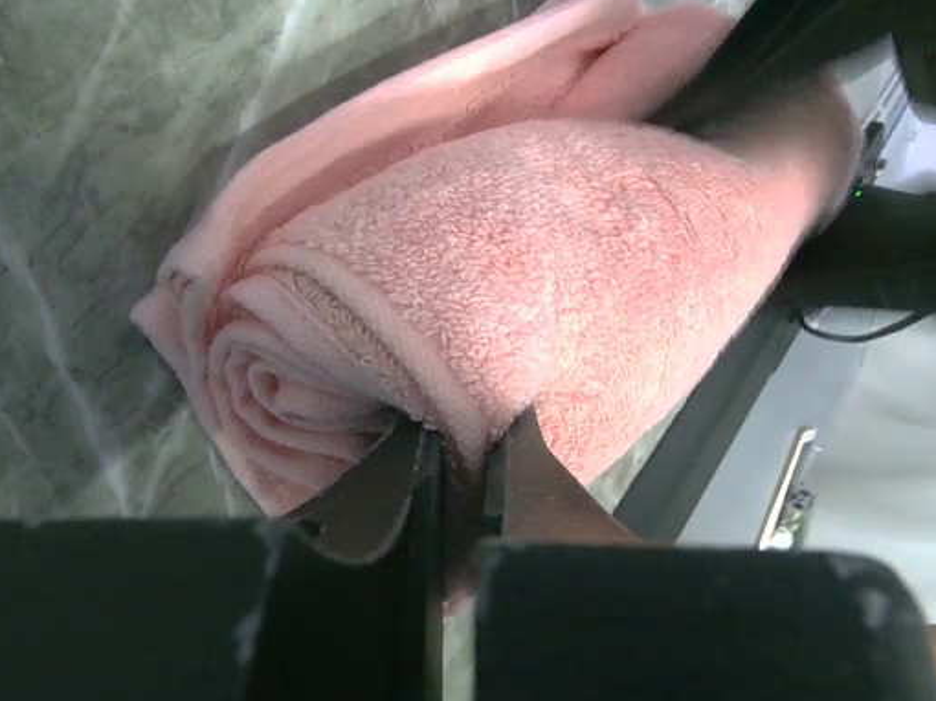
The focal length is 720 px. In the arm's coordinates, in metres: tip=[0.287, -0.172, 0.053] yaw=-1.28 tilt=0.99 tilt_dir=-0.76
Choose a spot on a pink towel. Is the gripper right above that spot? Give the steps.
Pink towel: at (470, 248)
Where the gripper would land: (478, 398)
Offset right in the picture ~ -0.010 m
Offset up in the picture ~ 0.037 m
Picture right, in the arm's axes = (cos(yaw), sin(yaw)) = (cos(-1.28), sin(-1.28)) = (0.287, -0.958)
Picture up, in the arm's axes = (-sin(yaw), cos(yaw)) = (0.958, 0.287)
Move = offset right * picture right + offset up * picture up = -0.010 * (0.287, -0.958) + 0.037 * (0.958, 0.287) = (0.033, 0.020) m
New position = tip + move = (0.287, -0.172) + (0.033, 0.020) = (0.320, -0.152) m
Distance to move = sqrt(0.033**2 + 0.020**2) = 0.039 m
Lined up (within 0.02 m)? 0.039 >= 0.02, so no
